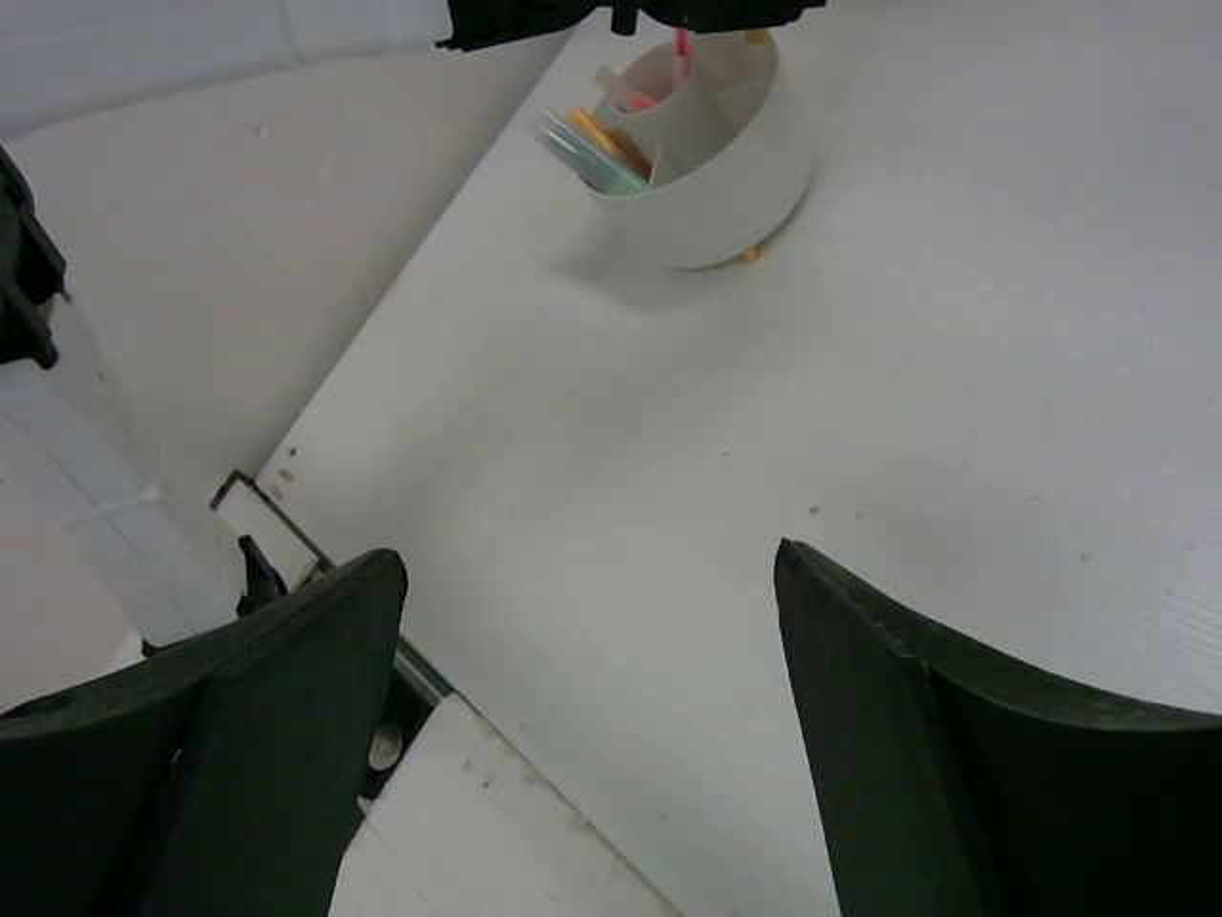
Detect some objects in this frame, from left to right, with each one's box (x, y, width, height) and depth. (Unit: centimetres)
1. orange marker: [567, 107, 57, 52]; 50.1 cm
2. white round organizer: [588, 34, 227, 235]; 44.0 cm
3. pink marker: [592, 65, 63, 48]; 47.1 cm

